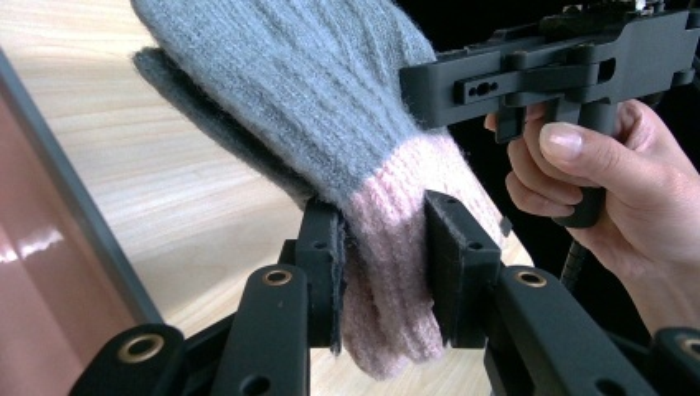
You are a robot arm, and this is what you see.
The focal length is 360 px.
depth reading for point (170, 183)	24.6 centimeters.
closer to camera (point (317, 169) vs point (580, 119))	Point (317, 169).
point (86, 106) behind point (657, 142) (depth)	5.9 centimeters.
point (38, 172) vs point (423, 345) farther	Point (38, 172).
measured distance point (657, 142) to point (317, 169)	18.3 centimeters.
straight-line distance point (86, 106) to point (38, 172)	13.2 centimeters.
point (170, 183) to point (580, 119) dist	24.9 centimeters.
